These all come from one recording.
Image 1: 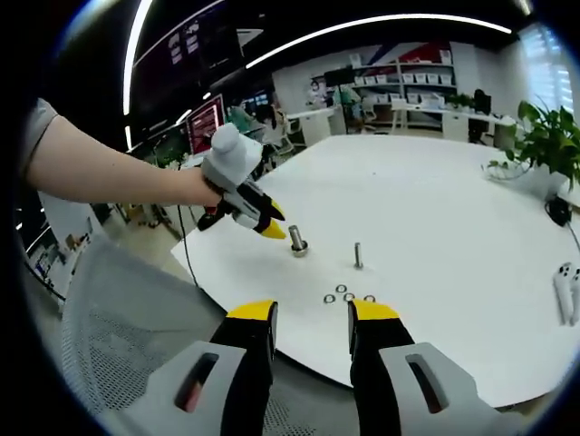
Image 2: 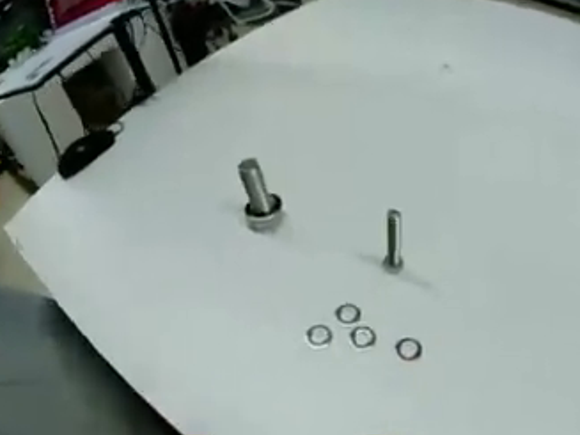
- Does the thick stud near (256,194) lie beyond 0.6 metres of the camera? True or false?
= false
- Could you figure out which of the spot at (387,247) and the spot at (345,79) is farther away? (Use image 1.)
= spot at (345,79)
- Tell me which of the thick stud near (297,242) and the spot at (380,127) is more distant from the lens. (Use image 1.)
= spot at (380,127)
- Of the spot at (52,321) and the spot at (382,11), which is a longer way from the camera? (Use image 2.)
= spot at (382,11)
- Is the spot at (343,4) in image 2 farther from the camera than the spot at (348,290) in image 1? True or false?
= true
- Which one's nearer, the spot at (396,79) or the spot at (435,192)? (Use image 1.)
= spot at (435,192)
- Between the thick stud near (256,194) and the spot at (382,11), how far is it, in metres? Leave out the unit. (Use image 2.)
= 0.729
